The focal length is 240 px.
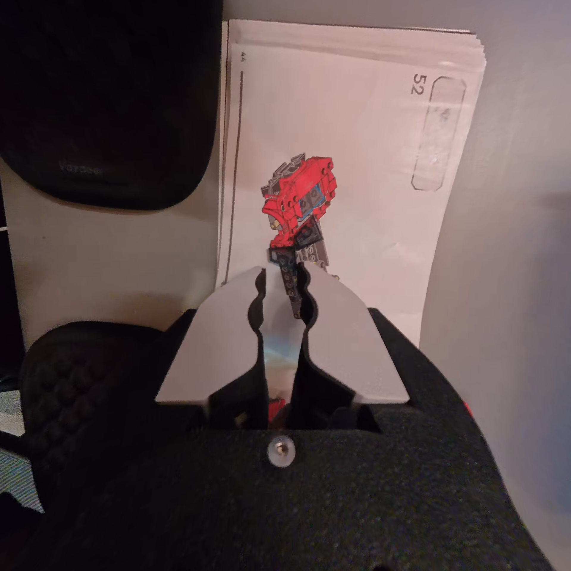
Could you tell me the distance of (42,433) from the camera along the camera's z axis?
0.551 ft

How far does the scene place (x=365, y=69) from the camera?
0.13 m

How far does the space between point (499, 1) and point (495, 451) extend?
26.1 centimetres

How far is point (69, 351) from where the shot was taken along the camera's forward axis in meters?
0.16

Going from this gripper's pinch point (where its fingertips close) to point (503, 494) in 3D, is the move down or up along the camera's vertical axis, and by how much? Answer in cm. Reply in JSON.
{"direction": "down", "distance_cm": 5.1}

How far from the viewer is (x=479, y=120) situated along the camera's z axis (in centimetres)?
12.7

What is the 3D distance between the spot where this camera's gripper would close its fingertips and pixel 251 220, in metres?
0.04

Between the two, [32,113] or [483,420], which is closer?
[32,113]

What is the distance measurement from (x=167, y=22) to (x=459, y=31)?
14.4 centimetres

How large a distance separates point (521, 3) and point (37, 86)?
9.57 inches

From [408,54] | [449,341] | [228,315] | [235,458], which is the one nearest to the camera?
[235,458]

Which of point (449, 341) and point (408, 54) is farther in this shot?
point (449, 341)

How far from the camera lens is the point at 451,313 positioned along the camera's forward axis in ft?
0.49

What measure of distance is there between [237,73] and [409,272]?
14.8 centimetres

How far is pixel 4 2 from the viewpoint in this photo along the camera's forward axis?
0.379 feet

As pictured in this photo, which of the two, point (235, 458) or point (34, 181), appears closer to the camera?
point (235, 458)

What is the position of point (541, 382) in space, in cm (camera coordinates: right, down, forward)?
(16.4, 6.2, 15.4)

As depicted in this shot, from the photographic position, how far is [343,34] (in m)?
0.12

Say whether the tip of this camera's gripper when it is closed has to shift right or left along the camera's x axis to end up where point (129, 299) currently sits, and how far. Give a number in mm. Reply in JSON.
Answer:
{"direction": "left", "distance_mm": 106}

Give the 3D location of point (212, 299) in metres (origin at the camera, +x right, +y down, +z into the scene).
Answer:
(-0.031, 0.006, 0.100)

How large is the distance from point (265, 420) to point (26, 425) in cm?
16.7

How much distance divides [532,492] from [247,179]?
0.29m

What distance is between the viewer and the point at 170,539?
39mm

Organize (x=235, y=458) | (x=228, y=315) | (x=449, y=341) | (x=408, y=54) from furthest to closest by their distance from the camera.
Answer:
(x=449, y=341)
(x=408, y=54)
(x=228, y=315)
(x=235, y=458)

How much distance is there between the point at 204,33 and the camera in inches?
4.76

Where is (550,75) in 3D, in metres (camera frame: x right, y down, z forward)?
(0.133, -0.106, 0.120)

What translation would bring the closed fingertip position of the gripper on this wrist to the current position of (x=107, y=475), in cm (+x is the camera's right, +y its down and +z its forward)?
(-3.6, 4.9, -9.4)
